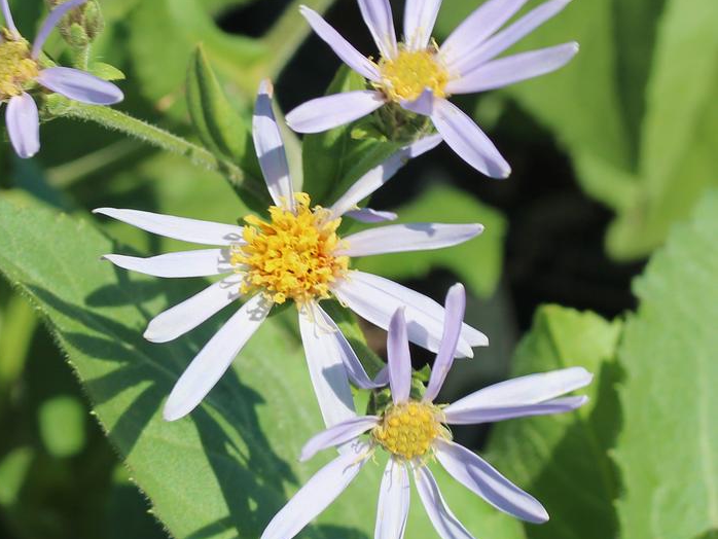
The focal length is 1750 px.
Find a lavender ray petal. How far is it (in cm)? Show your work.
Position in the image: (177, 226)
Endpoints: (94, 211), (241, 238)
Size in the image = √((241 - 94)² + (238 - 211)²) = 149 px
Real size ≈ 1.3 cm
Depth = focal length × real size / size in the image = 1750 × 1.3 / 149 = 15.3 cm
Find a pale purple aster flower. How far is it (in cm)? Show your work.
Position in the image: (291, 274)
Endpoints: (112, 261), (479, 230)
Size in the image = √((479 - 112)² + (261 - 230)²) = 368 px
Real size ≈ 3.3 cm
Depth = focal length × real size / size in the image = 1750 × 3.3 / 368 = 15.7 cm
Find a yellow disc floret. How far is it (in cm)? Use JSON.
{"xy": [290, 253], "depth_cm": 15.5}
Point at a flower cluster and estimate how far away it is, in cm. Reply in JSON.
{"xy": [303, 225], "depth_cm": 15.6}
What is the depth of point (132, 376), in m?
0.15
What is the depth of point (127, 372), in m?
0.15
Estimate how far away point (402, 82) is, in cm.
15.4
